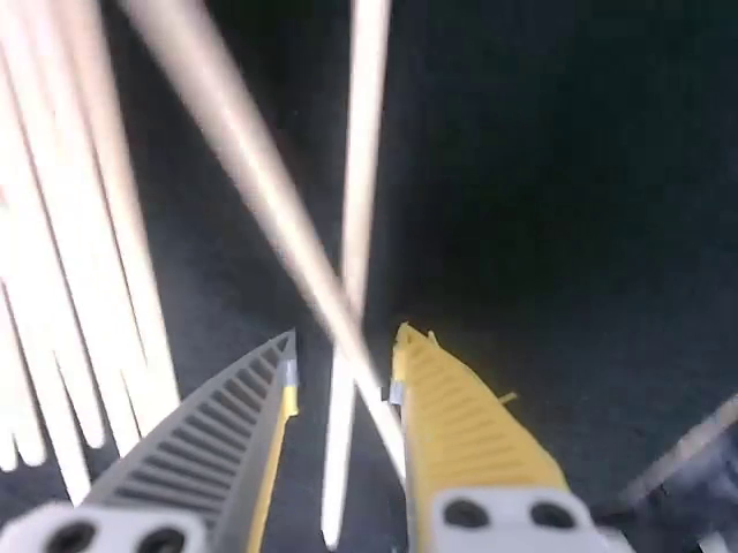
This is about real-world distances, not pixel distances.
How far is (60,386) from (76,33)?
93 mm

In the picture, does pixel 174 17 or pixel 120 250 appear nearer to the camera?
pixel 174 17

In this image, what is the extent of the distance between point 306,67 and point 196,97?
0.93 inches

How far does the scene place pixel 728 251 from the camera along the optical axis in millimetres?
129

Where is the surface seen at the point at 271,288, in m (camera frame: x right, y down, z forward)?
(-0.021, 0.005, 0.131)

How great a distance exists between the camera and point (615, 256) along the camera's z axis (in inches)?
5.08

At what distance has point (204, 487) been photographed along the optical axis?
0.268ft

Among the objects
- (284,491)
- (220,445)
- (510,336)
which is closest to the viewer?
(220,445)

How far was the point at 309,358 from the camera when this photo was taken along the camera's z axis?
0.14 metres

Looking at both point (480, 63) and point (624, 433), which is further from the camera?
point (624, 433)

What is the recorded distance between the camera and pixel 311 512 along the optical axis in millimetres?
173

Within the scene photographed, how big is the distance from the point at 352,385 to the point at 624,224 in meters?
0.08

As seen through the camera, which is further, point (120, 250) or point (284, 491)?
point (284, 491)

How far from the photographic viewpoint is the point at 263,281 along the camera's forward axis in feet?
0.43

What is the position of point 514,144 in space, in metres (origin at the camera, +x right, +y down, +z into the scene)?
(0.035, -0.027, 0.115)

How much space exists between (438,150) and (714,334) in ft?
0.30

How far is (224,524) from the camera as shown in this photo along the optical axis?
75 millimetres

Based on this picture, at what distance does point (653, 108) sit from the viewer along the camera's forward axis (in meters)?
0.11

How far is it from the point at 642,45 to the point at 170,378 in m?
0.14

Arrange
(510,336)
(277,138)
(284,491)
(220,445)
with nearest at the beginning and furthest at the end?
(220,445), (277,138), (510,336), (284,491)

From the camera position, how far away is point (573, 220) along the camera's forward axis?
124 millimetres

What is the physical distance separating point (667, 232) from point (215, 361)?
11.8cm

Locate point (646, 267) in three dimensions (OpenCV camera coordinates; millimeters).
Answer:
(72, 0, 131)
